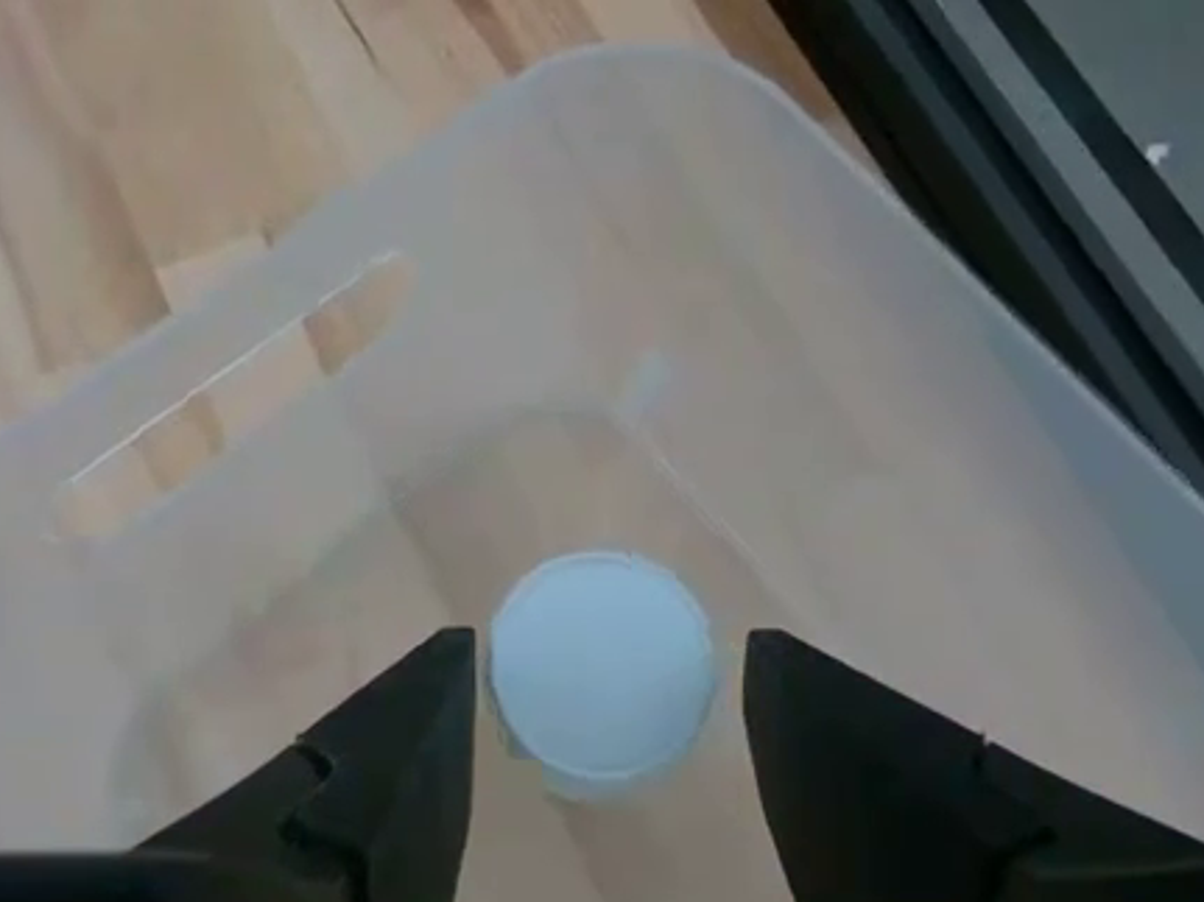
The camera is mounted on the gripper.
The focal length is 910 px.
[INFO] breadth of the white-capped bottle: 2.7 centimeters
